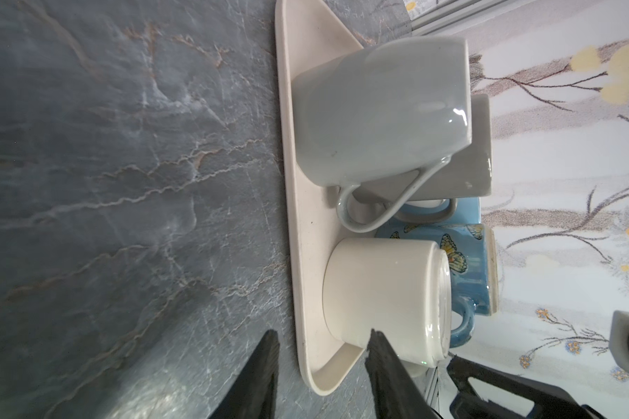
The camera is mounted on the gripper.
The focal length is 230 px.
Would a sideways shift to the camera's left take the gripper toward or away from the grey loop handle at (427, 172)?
away from

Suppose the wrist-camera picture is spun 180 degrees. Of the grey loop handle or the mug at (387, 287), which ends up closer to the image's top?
the mug

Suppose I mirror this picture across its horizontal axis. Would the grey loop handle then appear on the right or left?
right

